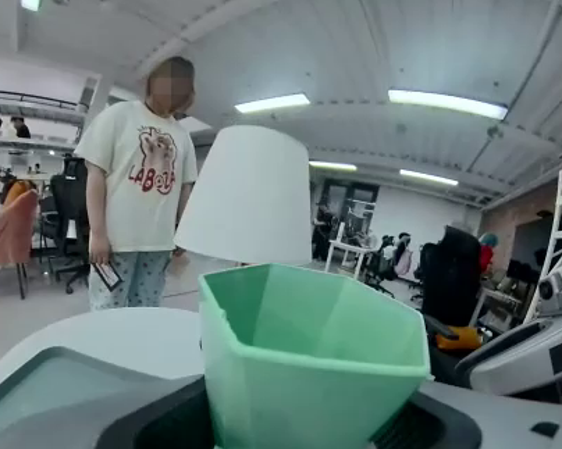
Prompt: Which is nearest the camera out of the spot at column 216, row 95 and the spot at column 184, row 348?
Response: The spot at column 184, row 348.

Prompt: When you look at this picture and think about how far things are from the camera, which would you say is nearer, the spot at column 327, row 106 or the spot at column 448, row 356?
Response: The spot at column 448, row 356.

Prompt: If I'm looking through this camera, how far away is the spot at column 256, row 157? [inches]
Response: 10.1 in.

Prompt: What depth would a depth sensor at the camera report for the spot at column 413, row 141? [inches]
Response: 134.3 in.

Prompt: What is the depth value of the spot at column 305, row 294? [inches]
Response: 3.7 in.

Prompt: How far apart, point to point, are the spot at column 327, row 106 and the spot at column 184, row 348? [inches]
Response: 146.8 in.

